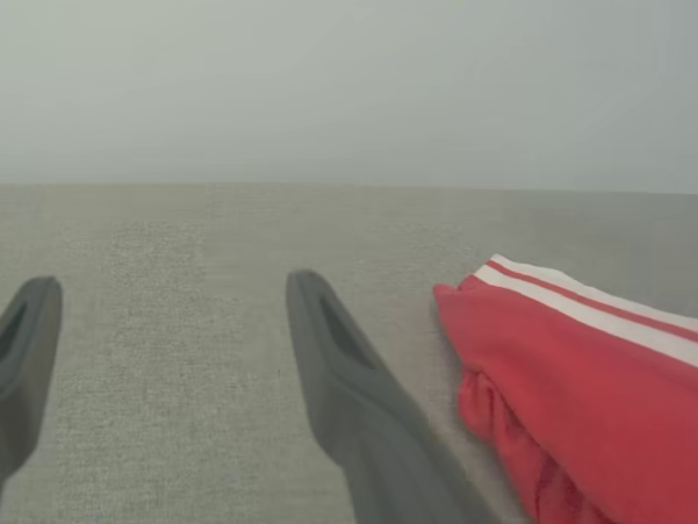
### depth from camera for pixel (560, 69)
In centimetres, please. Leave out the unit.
69.6

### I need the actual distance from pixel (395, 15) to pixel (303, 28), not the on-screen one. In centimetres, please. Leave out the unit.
9.5

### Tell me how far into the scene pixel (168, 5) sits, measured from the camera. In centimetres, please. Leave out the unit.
51.5

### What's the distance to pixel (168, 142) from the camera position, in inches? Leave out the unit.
23.2

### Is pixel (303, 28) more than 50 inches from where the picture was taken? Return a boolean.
false

